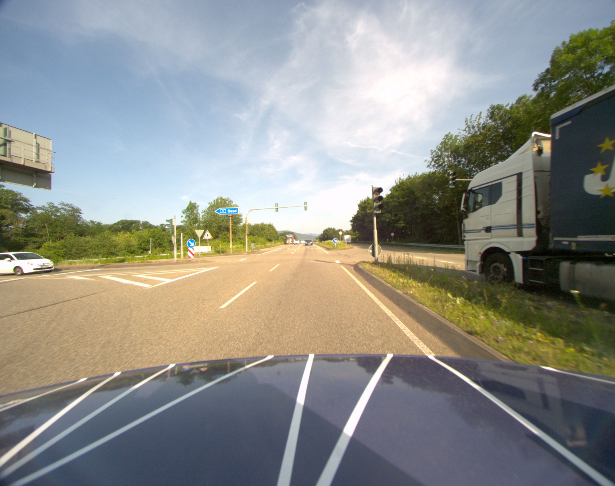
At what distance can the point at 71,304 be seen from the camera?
715 cm

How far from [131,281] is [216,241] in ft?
102

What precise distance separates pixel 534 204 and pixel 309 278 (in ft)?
23.5

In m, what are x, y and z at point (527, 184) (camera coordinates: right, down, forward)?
(5.24, -1.38, 5.41)

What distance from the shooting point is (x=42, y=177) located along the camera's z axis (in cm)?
1560

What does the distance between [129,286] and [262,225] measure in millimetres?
69254

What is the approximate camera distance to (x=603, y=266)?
4.51 meters

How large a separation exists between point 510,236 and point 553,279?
134 centimetres

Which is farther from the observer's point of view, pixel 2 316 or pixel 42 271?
pixel 42 271

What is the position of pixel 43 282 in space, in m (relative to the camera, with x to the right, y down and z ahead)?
(-13.34, 1.97, 12.01)

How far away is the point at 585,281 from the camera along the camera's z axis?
4.27 meters

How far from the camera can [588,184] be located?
4179mm

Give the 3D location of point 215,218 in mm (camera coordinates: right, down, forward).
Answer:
(-17748, -4798, 44705)

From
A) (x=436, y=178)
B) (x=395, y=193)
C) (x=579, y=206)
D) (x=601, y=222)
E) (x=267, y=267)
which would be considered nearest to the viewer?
(x=601, y=222)

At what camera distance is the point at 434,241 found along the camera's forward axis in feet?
127

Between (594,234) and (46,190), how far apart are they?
2581 centimetres

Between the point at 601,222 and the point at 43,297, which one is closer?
the point at 601,222

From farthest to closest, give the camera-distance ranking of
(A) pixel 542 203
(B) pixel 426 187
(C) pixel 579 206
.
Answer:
1. (B) pixel 426 187
2. (A) pixel 542 203
3. (C) pixel 579 206

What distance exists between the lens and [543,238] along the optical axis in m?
5.58

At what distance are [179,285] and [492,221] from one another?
11.0m

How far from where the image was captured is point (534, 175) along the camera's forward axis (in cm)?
533

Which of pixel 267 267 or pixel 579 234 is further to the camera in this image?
pixel 267 267

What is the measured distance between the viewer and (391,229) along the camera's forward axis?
170ft
